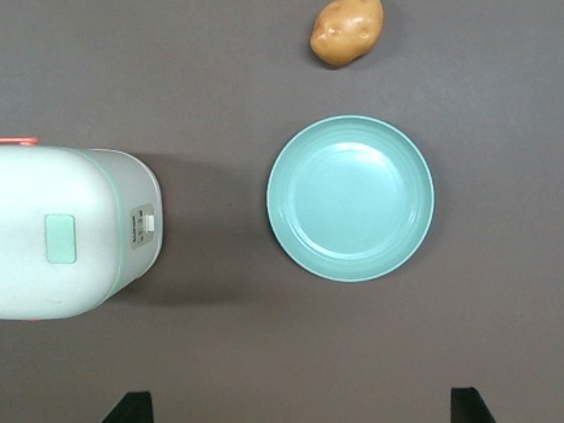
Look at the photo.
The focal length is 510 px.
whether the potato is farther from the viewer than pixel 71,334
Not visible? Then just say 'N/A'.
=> No.
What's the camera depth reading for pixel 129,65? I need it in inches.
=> 24.7 inches or so.
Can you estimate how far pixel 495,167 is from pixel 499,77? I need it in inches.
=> ~4.3 inches
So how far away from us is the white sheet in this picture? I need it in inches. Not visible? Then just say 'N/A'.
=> N/A
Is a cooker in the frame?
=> Yes.
